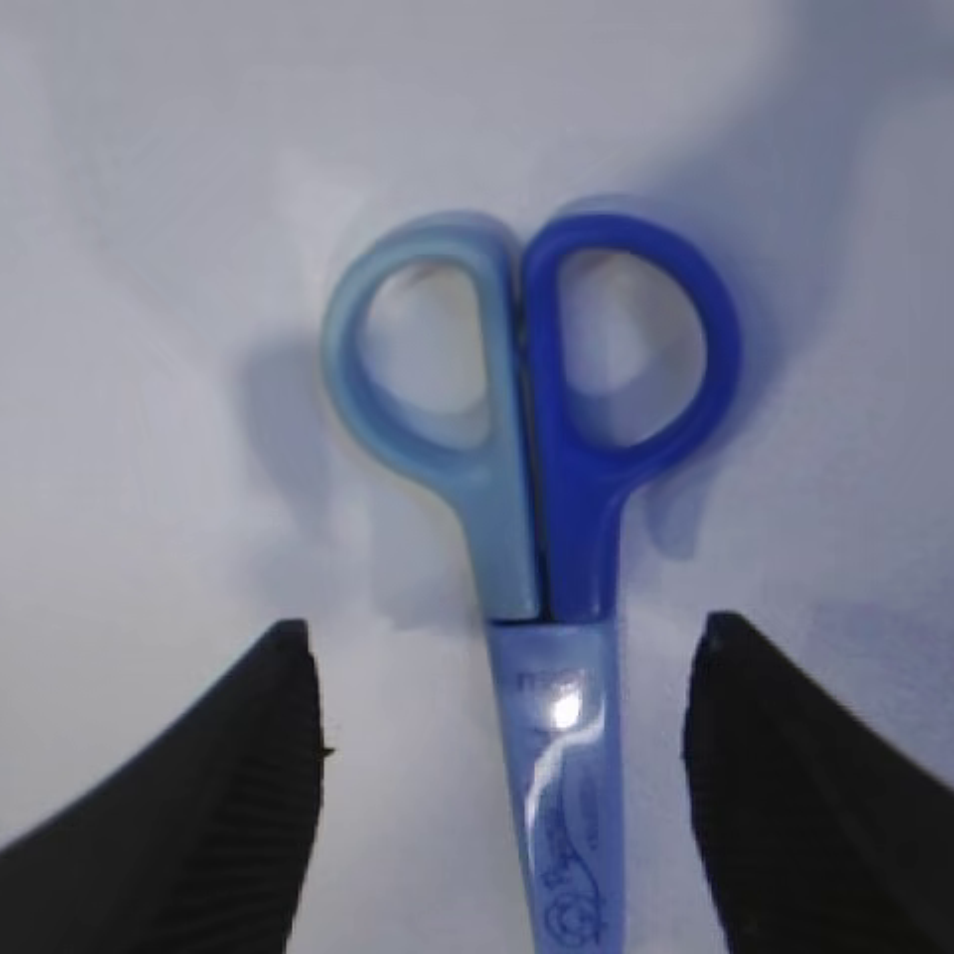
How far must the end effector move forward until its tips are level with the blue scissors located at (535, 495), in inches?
0.7
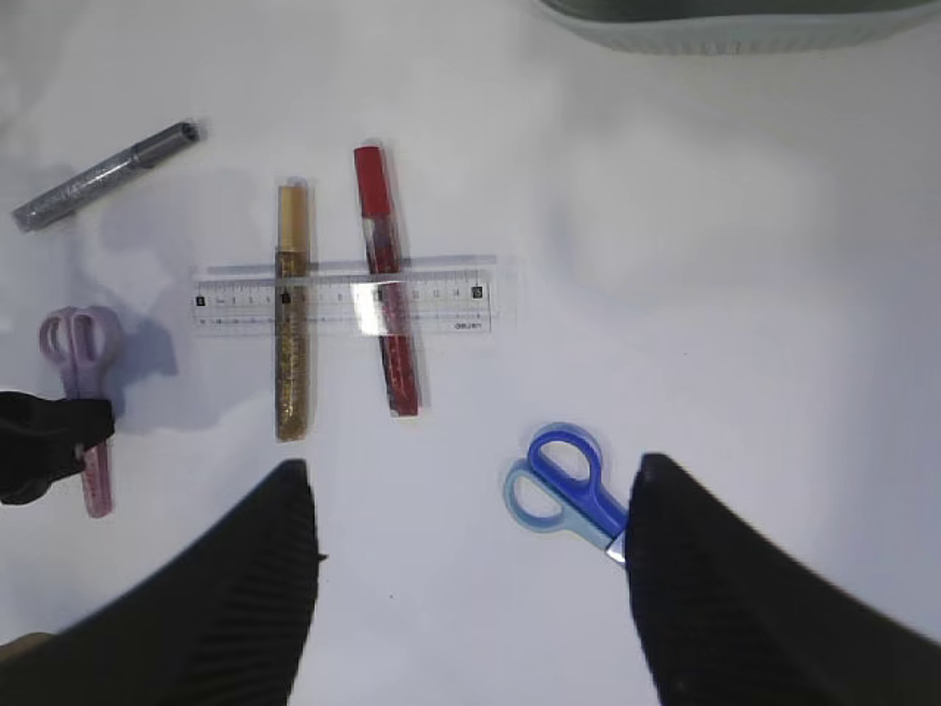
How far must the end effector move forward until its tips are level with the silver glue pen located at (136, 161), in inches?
11.4
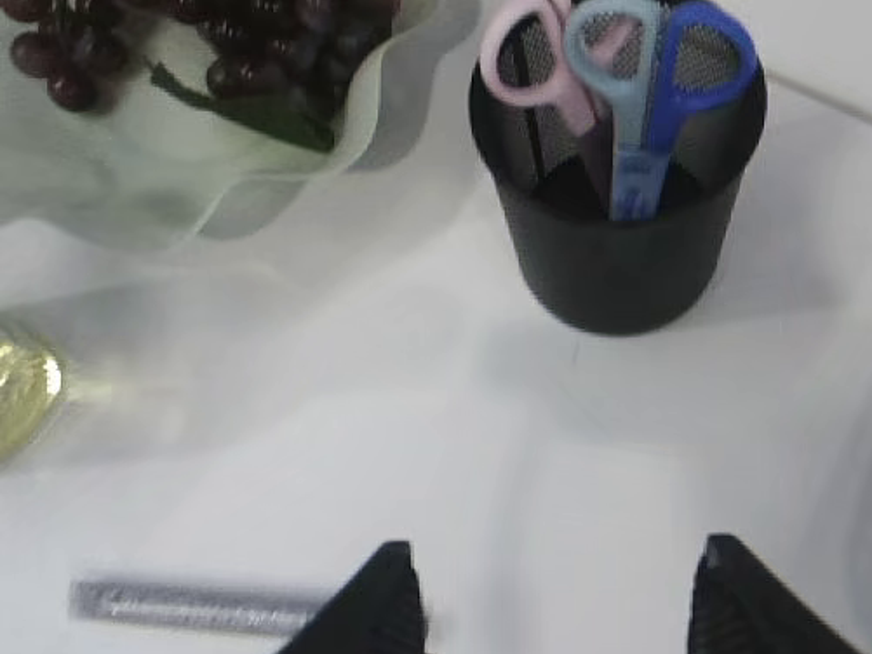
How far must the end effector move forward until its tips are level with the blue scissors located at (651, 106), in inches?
5.9
